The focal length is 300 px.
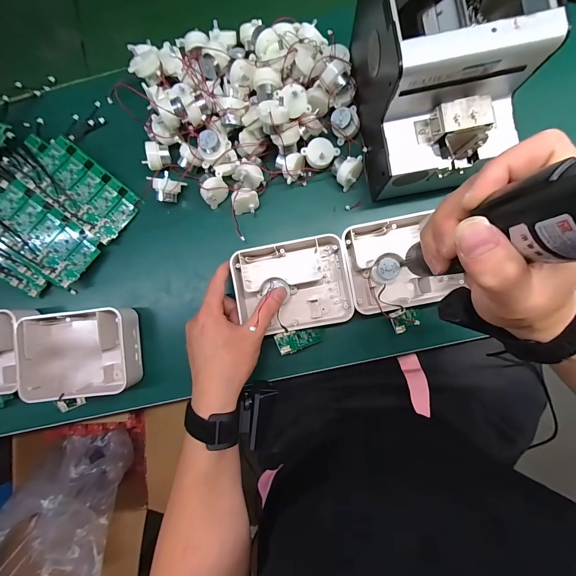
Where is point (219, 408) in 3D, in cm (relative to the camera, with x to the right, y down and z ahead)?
(-6.5, 11.5, 28.7)

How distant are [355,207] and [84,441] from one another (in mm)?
981

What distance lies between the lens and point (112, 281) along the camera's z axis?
1.267 feet

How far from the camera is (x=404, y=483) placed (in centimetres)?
38.2

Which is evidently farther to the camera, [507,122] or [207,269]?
[207,269]

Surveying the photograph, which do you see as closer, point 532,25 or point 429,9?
point 532,25

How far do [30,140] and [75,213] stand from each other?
3.99 inches

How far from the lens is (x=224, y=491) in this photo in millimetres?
302

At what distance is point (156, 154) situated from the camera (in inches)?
14.24

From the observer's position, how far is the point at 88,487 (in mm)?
749

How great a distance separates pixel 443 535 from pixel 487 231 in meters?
0.390

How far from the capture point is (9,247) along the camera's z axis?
13.66 inches

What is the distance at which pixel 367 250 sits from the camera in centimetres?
37.2

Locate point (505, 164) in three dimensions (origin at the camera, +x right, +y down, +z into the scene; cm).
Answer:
(10.9, -6.2, 15.0)

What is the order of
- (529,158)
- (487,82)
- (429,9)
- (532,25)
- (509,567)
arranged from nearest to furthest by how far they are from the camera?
(529,158) → (532,25) → (429,9) → (487,82) → (509,567)

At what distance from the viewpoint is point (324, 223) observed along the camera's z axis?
1.255 ft

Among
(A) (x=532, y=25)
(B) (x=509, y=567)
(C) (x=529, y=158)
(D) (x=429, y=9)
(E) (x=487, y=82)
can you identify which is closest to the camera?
(C) (x=529, y=158)

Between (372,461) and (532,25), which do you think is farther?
(372,461)

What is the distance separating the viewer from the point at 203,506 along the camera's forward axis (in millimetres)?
282

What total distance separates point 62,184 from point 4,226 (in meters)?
0.080

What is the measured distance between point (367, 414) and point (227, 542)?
0.228 m

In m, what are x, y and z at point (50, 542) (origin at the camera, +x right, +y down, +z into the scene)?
(-0.536, 0.572, 0.675)

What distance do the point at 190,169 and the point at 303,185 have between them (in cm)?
14.0
